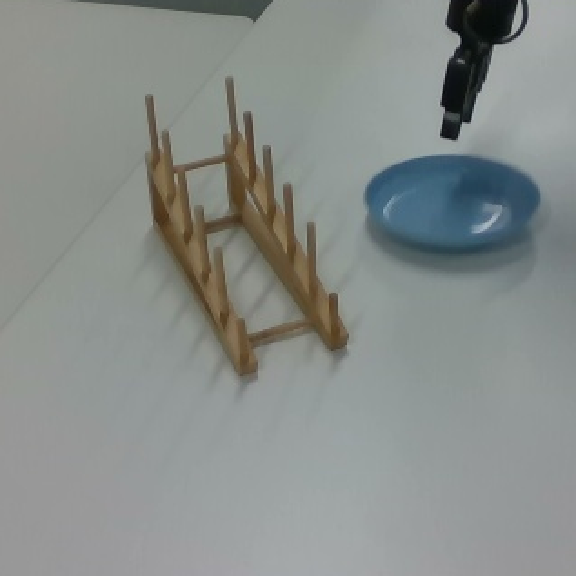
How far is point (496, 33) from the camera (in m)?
1.24
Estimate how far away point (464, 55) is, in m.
1.25
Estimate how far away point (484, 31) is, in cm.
124.0
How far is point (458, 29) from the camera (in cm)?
125.2
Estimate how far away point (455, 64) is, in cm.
123.6
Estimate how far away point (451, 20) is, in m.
1.26
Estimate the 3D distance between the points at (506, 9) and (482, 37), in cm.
3.8
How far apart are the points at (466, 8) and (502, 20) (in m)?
0.04
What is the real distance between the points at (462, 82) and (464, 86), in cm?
0.5
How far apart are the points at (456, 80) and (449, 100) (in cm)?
2.6
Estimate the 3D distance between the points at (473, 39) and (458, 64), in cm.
3.8
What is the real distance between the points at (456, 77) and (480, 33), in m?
0.06
